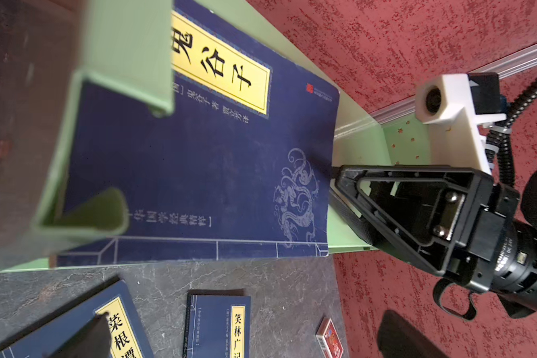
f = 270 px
### Ranking the objects by how close they appear to the image's bottom edge, closest first, does the labelled book at (217, 336) rank above the navy book at (219, 171)?
(a) yes
(b) no
a

### Subtracting the camera distance of the navy book at (219, 171) from that of the labelled book at (217, 336), is the result negative or positive?
(a) negative
(b) positive
b

